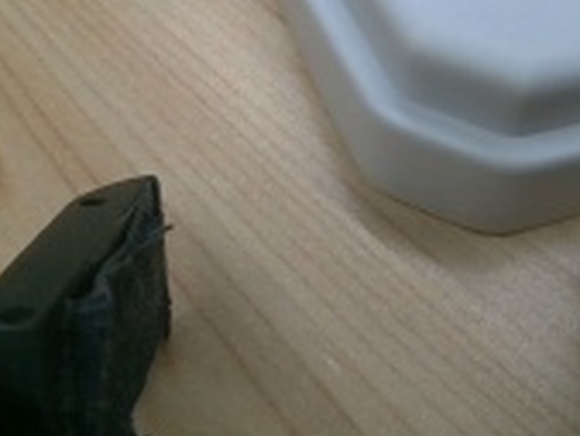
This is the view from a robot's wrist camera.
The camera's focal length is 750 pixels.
The surface at x=423, y=115 to the surface at x=235, y=139, how far?
A) 0.8 in
B) 1.4 in
C) 4.6 in
D) 2.5 in
B) 1.4 in

I want the one farther from the camera, the surface at x=423, y=115 or the surface at x=132, y=166.
A) the surface at x=423, y=115
B) the surface at x=132, y=166
B) the surface at x=132, y=166

Between the surface at x=314, y=118 and the surface at x=331, y=423, how far is it?
A) 1.9 in
B) 1.3 in
C) 4.2 in
D) 2.8 in
A) 1.9 in

How much distance lies between the surface at x=8, y=104 and the surface at x=238, y=430, point to point?
A) 5.2 in
B) 2.6 in
B) 2.6 in

Looking at this photo, what's the depth of the surface at x=238, y=430?
A) 9.7 in
B) 4.0 in
C) 15.2 in
D) 6.2 in
B) 4.0 in

What is the distance between the camera and the surface at x=235, y=139?
A) 8.0 in
B) 22.2 in
C) 13.3 in
D) 4.8 in
D) 4.8 in

Would the surface at x=314, y=118 be more than 6.1 in from the camera in this shot?
A) No
B) Yes
A) No

Along the viewing direction, how far away is the surface at x=331, y=423?
A) 4.0 in
B) 1.6 in
C) 1.0 in
D) 2.5 in
A) 4.0 in

